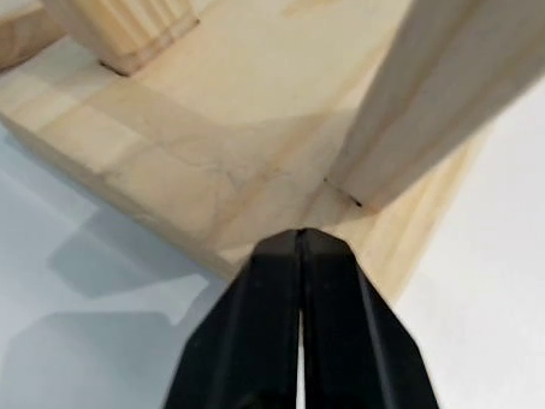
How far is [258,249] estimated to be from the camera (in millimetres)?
80

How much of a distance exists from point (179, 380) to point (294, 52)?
125 mm

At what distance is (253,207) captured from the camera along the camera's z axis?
0.112 m

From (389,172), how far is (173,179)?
66 millimetres

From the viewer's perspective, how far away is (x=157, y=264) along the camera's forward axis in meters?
0.127

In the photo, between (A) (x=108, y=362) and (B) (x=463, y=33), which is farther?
(A) (x=108, y=362)

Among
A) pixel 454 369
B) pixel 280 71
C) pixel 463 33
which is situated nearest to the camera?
pixel 463 33

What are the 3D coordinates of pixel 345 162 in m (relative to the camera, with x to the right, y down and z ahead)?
(0.021, -0.012, 0.104)

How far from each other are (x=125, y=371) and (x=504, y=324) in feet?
0.407

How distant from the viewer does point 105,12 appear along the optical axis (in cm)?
12.4

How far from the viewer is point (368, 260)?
0.105m

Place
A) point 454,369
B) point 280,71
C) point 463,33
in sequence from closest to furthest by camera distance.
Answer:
1. point 463,33
2. point 454,369
3. point 280,71

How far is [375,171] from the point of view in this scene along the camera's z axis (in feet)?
0.317

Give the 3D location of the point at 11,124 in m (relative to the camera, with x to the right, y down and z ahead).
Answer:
(-0.094, -0.029, 0.140)

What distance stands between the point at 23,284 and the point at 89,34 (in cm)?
8.7

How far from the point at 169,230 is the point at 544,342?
0.129 m

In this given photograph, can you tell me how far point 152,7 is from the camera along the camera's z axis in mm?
136

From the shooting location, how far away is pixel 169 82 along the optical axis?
140 mm

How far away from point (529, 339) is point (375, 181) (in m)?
0.079

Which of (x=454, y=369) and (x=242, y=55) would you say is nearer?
(x=454, y=369)

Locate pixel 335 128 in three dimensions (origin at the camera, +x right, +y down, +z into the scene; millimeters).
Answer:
(22, -26, 126)

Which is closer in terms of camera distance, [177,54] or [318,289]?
[318,289]

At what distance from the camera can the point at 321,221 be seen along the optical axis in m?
0.109
